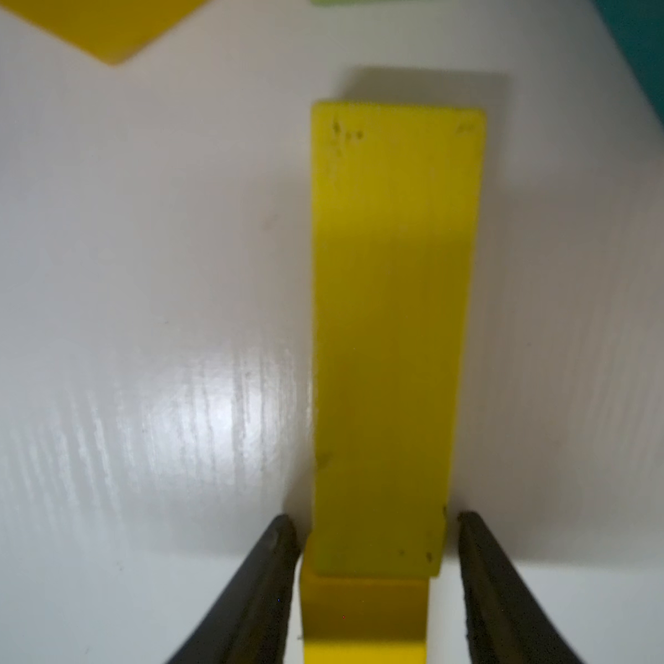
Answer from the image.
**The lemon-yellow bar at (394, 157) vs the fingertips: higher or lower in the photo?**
higher

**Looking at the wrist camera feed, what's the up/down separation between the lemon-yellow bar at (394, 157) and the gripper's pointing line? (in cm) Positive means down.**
-8.3

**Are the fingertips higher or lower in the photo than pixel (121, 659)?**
higher

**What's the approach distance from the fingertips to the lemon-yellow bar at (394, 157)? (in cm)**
0.6

